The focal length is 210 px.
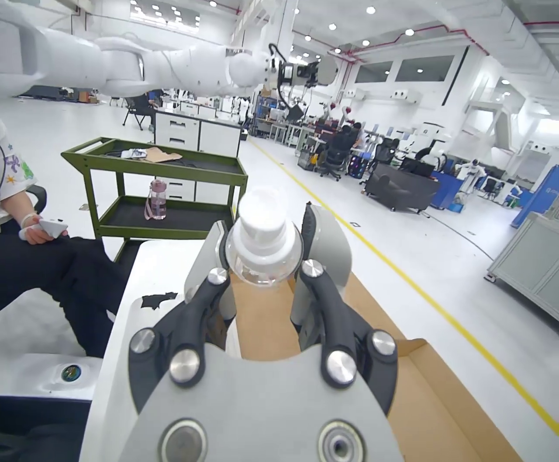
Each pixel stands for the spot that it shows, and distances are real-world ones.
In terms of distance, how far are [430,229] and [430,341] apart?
2.284 m

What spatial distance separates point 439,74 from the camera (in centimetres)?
461.8

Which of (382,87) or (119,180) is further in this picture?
(382,87)

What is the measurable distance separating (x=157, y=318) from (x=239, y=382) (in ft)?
1.576

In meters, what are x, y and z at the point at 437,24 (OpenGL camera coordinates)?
(3.435, 4.101, -3.778)

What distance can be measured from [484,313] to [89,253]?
272.3 cm

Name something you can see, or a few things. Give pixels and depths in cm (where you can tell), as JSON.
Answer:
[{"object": "green cart", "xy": [153, 192], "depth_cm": 108.4}, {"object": "white spray bottle", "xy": [264, 246]}]

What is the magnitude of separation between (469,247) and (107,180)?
4773 mm

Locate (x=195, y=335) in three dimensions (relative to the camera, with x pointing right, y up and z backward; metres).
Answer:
(-0.024, -0.035, -0.065)

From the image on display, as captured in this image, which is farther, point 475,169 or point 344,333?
point 475,169

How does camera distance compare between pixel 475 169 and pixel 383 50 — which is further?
pixel 383 50

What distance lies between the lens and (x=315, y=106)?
6.106 meters

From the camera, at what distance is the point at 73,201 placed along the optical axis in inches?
70.79

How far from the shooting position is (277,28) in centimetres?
390.9

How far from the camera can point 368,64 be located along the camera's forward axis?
5.865m

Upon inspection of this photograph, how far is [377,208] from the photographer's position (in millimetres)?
3375

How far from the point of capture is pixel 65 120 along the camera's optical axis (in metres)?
3.630

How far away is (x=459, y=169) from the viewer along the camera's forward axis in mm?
4279
